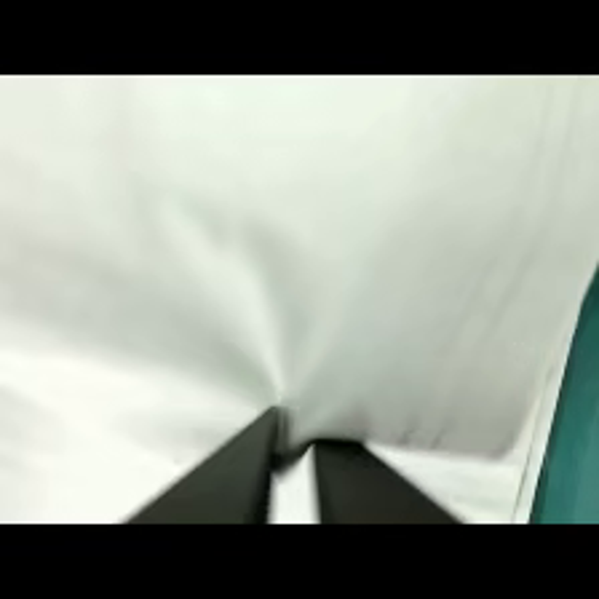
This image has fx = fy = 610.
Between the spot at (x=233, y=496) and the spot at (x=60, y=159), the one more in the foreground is the spot at (x=233, y=496).
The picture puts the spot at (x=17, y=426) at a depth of 298 millimeters.
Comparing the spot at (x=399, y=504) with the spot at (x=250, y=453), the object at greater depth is the spot at (x=250, y=453).
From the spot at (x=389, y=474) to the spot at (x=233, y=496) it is 31 millimeters.
